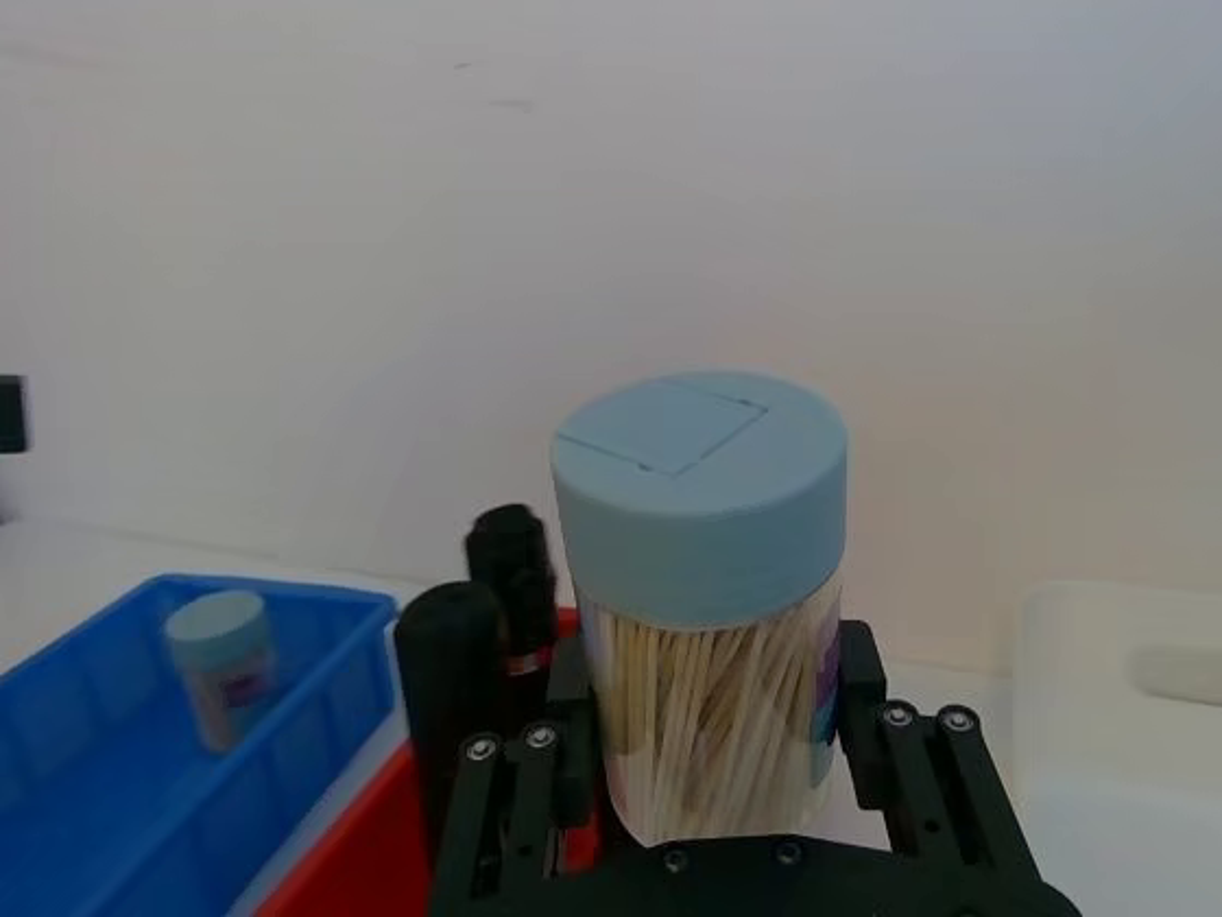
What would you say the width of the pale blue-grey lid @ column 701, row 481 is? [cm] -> 4.2 cm
